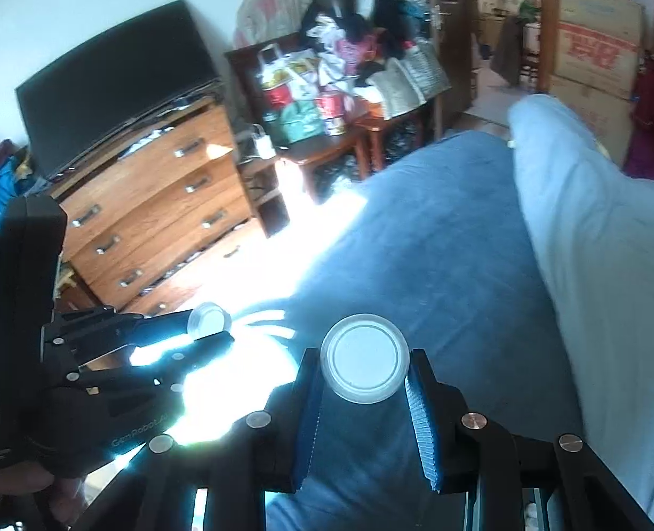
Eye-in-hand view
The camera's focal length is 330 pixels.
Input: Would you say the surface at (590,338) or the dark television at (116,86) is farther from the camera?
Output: That would be the dark television at (116,86).
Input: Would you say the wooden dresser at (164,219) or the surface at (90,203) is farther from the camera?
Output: That would be the wooden dresser at (164,219).
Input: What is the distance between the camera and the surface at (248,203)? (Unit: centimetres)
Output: That's 124.5 cm.
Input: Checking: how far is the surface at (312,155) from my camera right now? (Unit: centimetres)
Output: It's roughly 122.7 cm from the lens.
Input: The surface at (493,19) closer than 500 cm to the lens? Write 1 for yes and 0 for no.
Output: 1
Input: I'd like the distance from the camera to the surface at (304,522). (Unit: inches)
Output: Its depth is about 13.5 in.
